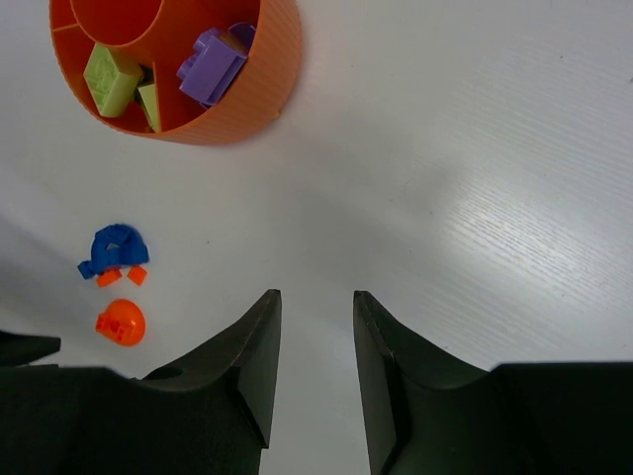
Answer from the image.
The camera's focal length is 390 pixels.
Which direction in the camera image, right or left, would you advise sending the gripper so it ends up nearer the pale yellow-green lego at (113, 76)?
left
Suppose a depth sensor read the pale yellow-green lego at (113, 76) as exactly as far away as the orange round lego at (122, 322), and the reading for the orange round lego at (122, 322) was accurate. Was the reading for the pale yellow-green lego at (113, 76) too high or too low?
too high
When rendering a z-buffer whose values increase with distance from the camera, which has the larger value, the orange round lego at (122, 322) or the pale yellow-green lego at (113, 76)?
the orange round lego
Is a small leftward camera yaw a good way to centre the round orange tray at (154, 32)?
yes
